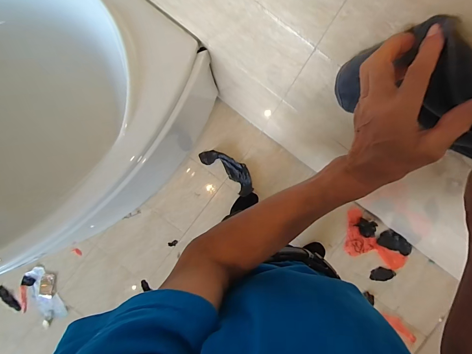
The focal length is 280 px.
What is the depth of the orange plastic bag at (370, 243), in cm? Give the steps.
Endpoints: (347, 210), (403, 266)
True size ≈ 35.6 cm
Size in the image = sqrt((403 - 347)^2 + (266 - 210)^2) = 79 px
Depth = focal length * true size / size in the image = 280 * 35.6 / 79 = 126.2 cm
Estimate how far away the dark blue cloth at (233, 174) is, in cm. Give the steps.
Endpoints: (205, 151), (252, 191)
True size ≈ 28.3 cm
Size in the image = sqrt((252 - 205)^2 + (191 - 151)^2) = 62 px
Depth = focal length * true size / size in the image = 280 * 28.3 / 62 = 127.8 cm
